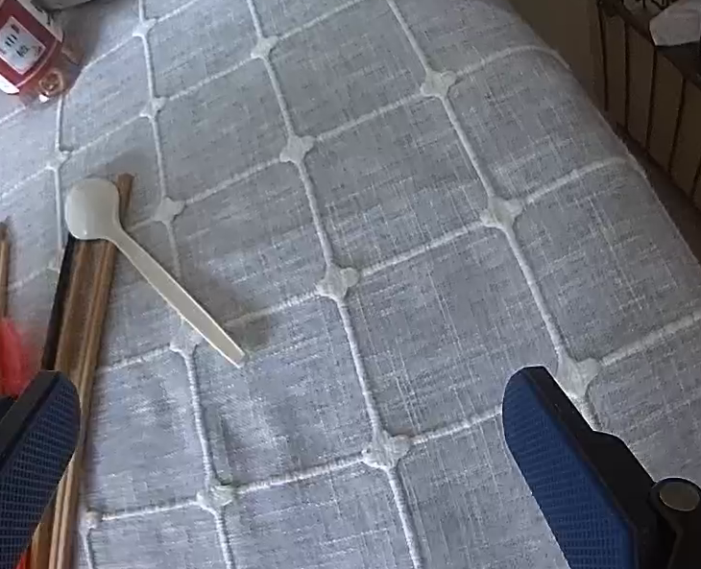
> What's the distance from my viewpoint to pixel x=449, y=343? Round it.
0.21 metres.
> does pixel x=679, y=438 sit closer to the lens than pixel x=435, y=376 does
(Y/N)
Y.
> what is distance of pixel x=576, y=221 to the camera
Round it.
0.21 metres.
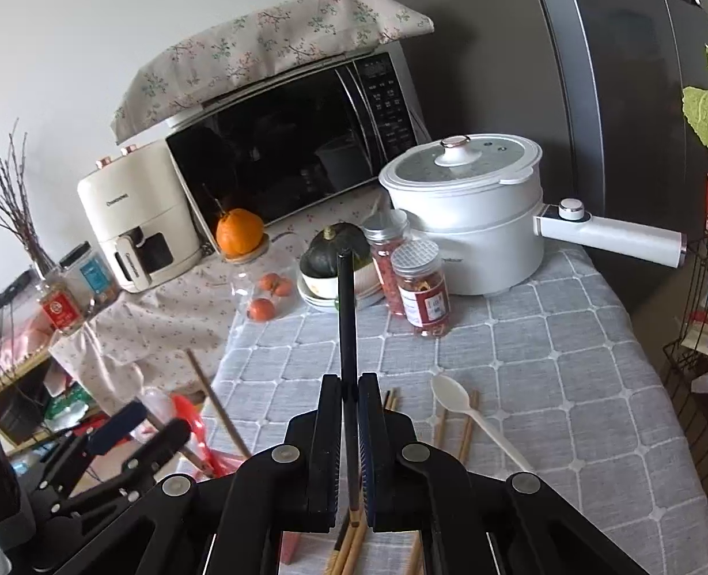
> What's the distance from my viewpoint to pixel x=261, y=189? Round it.
0.63 metres.
> does pixel x=298, y=62 sit closer to the lens than pixel x=501, y=432 does
(Y/N)
N.
> what is distance of pixel x=351, y=232 to the camera
Round it.
0.54 metres.
